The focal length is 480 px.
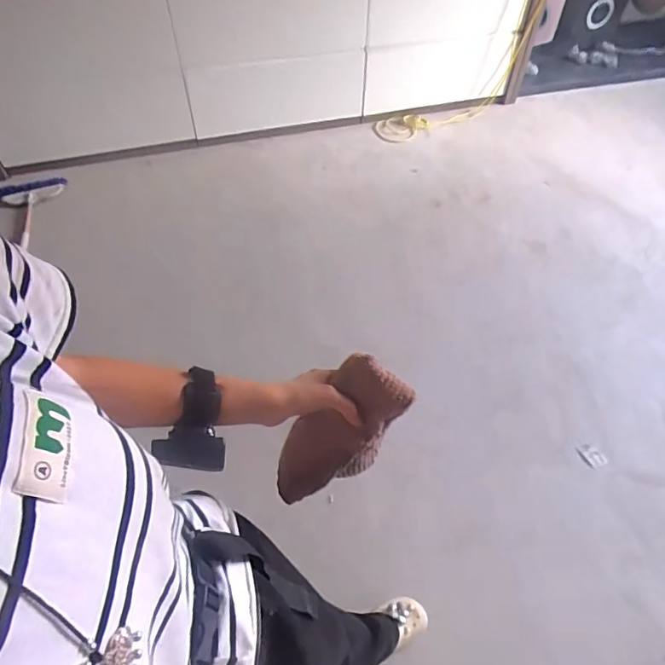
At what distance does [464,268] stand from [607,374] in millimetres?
697

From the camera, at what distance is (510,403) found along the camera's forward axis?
167.5 cm

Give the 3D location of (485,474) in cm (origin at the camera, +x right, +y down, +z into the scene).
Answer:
(49.1, 45.6, 153.4)

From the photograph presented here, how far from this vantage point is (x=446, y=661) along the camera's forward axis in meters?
1.225

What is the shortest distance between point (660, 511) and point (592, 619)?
1.285 ft

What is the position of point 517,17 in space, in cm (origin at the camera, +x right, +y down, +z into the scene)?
(88.5, -150.3, 227.9)

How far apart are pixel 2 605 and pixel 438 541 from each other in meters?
1.425

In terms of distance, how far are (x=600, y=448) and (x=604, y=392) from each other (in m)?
0.236

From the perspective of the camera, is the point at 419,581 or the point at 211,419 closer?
the point at 211,419

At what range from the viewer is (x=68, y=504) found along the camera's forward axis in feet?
0.692

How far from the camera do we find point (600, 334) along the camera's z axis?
1.847m

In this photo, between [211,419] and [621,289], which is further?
[621,289]

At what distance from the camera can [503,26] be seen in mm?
2360

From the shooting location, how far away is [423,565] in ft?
4.536

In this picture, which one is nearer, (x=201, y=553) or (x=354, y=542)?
(x=201, y=553)

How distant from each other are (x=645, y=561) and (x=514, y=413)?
1.766 feet

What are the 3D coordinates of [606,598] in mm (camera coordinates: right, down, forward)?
(728, 708, 1269)

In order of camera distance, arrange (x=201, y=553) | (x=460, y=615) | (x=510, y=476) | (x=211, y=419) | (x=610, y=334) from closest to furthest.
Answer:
1. (x=201, y=553)
2. (x=211, y=419)
3. (x=460, y=615)
4. (x=510, y=476)
5. (x=610, y=334)

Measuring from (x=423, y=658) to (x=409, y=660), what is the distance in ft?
0.116

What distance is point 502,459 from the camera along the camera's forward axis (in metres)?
1.553

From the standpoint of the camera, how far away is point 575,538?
1.377 metres

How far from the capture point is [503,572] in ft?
4.450

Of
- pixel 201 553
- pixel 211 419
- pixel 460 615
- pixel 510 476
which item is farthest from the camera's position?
pixel 510 476
